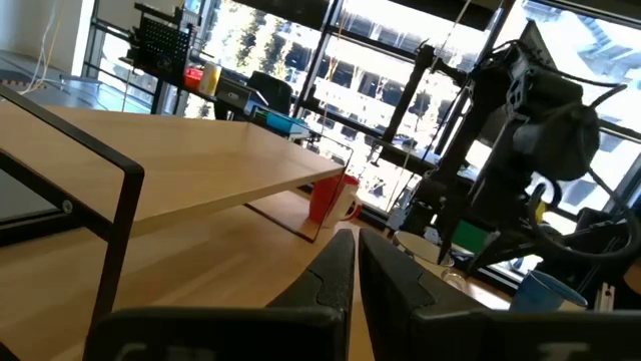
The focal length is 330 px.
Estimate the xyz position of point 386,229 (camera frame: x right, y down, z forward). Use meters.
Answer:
(0.146, 0.106, 0.758)

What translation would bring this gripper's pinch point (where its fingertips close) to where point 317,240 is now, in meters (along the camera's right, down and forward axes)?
(-0.020, 0.085, 0.493)

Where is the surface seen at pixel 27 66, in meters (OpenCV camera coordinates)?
(-2.763, -1.093, 2.999)

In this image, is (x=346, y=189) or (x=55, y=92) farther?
(x=55, y=92)

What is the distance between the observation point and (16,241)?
0.328m

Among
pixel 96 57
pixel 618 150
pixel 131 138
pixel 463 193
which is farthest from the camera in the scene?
pixel 96 57

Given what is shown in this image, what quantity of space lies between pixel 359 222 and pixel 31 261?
59.2 centimetres

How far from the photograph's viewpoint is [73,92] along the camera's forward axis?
305.5 cm

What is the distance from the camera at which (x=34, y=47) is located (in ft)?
9.975

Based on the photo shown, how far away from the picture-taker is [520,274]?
2.563 feet

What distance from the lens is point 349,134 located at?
10.841 feet

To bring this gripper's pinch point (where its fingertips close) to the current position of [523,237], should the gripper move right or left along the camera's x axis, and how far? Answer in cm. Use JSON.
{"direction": "right", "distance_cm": 24.1}

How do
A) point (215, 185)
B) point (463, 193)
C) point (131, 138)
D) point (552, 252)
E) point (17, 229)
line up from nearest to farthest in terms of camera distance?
point (215, 185)
point (131, 138)
point (17, 229)
point (552, 252)
point (463, 193)

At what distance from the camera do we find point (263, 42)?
3.330 metres

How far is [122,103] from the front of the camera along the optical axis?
3142 millimetres

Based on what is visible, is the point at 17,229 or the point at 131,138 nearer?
the point at 131,138

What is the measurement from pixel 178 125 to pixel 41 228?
0.184 metres

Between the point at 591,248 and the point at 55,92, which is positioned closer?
the point at 591,248

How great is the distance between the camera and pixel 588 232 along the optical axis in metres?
0.646

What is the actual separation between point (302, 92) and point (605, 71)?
265.0cm

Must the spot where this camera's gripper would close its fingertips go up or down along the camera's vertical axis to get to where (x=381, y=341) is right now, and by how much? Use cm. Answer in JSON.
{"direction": "down", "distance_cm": 1.9}

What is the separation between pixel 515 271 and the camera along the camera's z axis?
2.612 ft

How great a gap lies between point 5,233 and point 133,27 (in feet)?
7.374

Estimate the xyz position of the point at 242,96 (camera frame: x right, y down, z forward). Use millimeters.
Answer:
(-536, -580, 2157)

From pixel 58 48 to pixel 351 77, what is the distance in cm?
287.0

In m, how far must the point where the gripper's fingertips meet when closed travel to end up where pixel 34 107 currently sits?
0.180

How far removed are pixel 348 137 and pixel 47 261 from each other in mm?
3086
